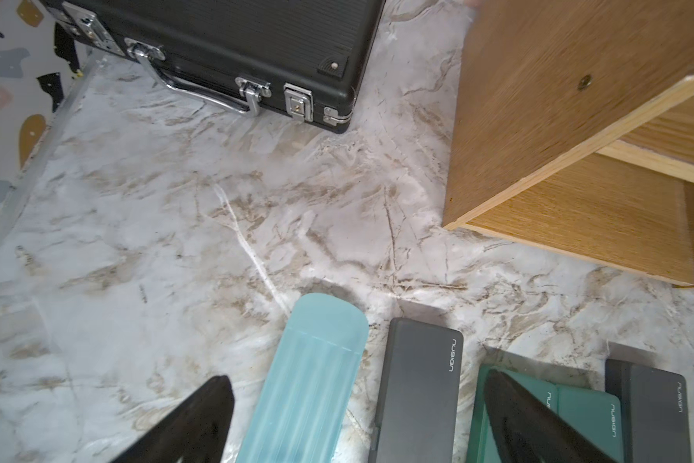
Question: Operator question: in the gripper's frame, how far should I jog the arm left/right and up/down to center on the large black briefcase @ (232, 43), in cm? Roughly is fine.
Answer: 11 cm left; 13 cm up

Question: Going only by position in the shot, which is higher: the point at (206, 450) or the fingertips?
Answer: the fingertips

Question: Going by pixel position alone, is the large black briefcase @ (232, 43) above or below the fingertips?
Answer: above

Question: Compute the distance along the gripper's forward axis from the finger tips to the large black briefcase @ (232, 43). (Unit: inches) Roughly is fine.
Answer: 9 in

